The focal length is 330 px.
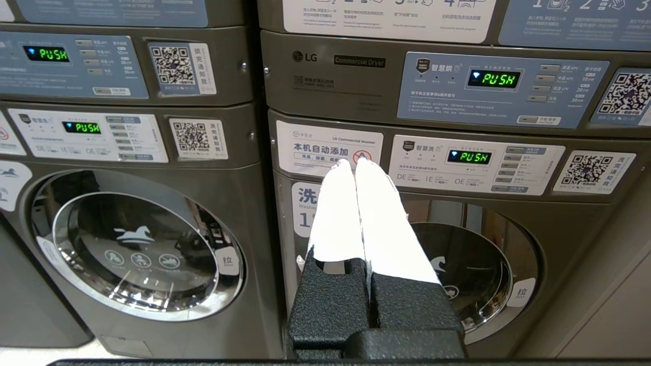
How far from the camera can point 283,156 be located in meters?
0.647

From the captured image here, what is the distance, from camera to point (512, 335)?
0.912 metres

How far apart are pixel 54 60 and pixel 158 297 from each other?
692 mm

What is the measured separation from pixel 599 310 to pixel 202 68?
1.085m

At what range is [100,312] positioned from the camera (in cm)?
103.6

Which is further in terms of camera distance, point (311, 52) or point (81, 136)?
point (81, 136)

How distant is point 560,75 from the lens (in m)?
0.483

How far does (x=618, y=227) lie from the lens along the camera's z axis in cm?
72.1

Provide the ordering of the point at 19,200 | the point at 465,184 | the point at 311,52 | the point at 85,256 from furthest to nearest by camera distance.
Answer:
the point at 85,256 > the point at 19,200 > the point at 465,184 > the point at 311,52

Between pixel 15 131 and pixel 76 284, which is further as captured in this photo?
pixel 76 284

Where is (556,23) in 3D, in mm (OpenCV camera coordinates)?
(311, -215, 445)

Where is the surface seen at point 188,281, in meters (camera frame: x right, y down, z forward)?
(-0.395, 0.282, 0.939)

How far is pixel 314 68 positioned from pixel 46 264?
37.74 inches

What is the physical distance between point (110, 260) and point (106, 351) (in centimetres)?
55.3

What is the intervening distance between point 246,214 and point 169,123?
263 mm

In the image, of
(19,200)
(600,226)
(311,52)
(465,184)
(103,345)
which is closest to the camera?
(311,52)

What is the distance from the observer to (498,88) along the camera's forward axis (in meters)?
0.500

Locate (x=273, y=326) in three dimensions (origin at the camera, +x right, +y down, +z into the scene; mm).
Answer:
(-171, 464, 1062)

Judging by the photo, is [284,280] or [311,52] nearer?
[311,52]

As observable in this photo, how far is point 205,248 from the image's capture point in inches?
33.52

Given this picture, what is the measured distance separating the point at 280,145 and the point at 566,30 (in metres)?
0.475

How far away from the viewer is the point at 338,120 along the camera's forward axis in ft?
1.881

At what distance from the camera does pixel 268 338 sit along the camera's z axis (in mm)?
1092
